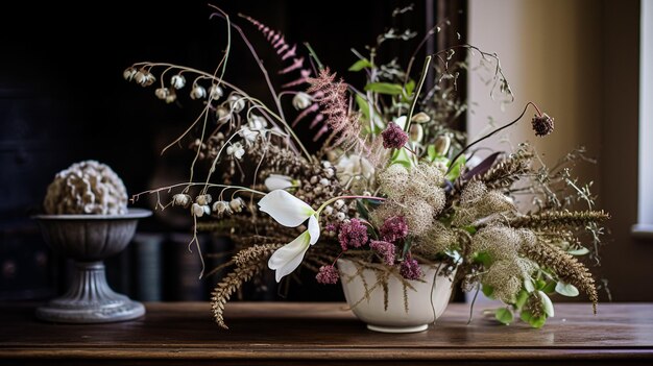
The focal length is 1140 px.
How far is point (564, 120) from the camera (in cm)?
214.7
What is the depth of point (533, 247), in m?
1.472
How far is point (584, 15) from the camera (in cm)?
214.9
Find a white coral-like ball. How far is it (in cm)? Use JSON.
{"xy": [87, 191], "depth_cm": 162.4}
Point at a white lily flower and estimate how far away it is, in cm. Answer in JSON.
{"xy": [290, 219], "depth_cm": 141.0}
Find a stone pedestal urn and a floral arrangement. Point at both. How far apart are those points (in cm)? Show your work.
Stone pedestal urn: at (90, 266), depth ~ 165.7 cm
Floral arrangement: at (375, 176), depth ~ 154.6 cm
Gap in the image plane ~ 43.1 cm
Depth gap = 165.7 - 154.6 = 11.1 cm
Straight-line distance = sqrt(gap in the image plane**2 + depth gap**2) = sqrt(43.1**2 + 11.1**2) = 44.5 cm
